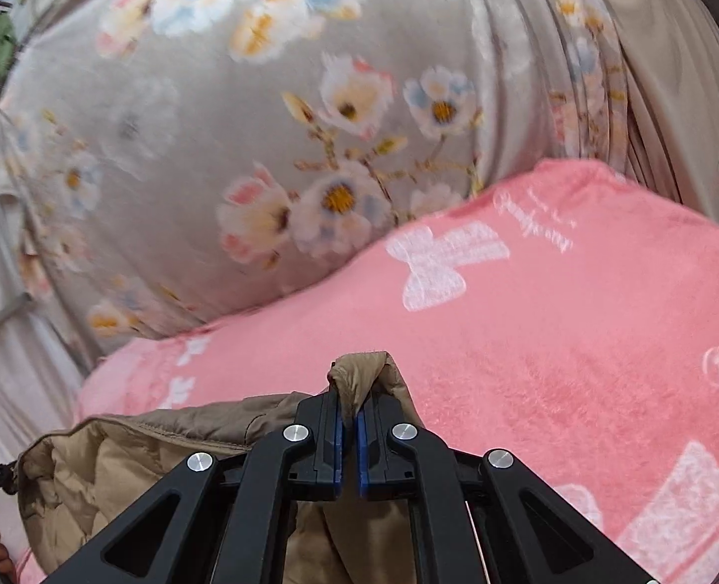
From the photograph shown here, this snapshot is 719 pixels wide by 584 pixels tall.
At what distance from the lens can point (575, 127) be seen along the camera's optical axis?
0.540m

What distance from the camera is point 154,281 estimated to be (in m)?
0.646

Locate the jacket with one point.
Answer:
(98, 484)

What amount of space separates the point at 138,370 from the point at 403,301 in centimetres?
68.0

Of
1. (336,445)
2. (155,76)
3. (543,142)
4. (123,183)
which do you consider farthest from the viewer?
(543,142)

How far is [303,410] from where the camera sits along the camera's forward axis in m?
0.091

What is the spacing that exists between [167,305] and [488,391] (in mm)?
766

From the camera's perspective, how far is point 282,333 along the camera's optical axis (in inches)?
22.95

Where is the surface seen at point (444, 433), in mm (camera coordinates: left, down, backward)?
(-87, 142, -281)

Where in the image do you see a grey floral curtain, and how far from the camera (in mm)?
(248, 136), 504 mm

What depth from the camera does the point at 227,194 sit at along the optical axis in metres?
0.548

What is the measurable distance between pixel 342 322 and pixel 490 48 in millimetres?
659

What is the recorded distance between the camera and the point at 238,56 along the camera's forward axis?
1.376 feet

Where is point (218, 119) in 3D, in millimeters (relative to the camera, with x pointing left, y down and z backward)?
(263, -327, -472)

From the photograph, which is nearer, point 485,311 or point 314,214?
point 485,311

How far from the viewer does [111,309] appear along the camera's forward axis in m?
0.676

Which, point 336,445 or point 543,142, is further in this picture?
point 543,142

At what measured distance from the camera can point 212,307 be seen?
734 millimetres

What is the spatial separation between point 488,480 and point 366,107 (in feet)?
2.082
